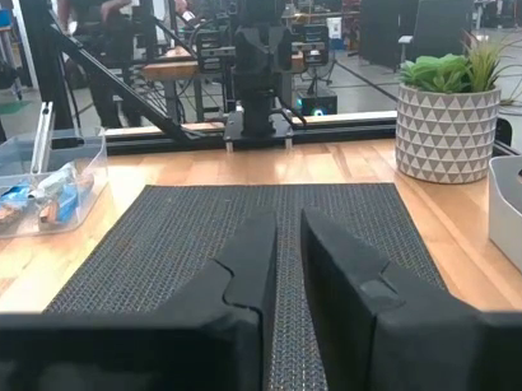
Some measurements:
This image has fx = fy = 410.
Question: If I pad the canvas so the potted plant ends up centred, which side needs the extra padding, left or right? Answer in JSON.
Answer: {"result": "right"}

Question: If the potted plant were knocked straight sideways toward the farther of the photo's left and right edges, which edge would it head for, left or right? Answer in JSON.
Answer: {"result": "left"}

